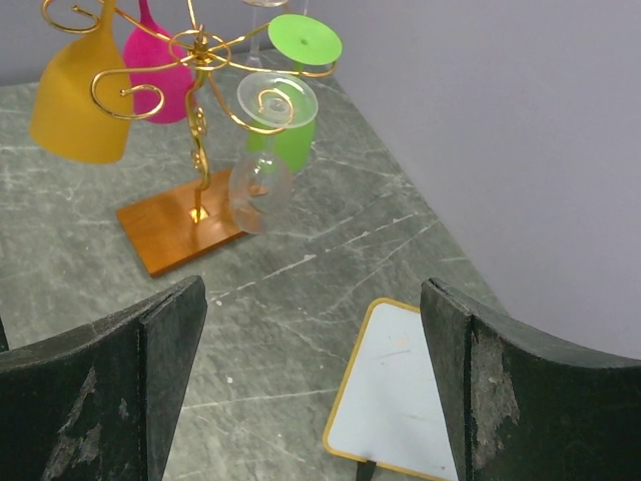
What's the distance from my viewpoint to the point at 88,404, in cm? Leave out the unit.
7.3

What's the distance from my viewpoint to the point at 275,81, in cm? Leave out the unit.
34.8

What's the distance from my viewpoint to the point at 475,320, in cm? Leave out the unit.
10.0

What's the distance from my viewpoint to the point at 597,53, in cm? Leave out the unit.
46.4

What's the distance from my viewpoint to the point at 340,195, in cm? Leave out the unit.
74.1

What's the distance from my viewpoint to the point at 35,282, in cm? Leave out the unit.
53.1

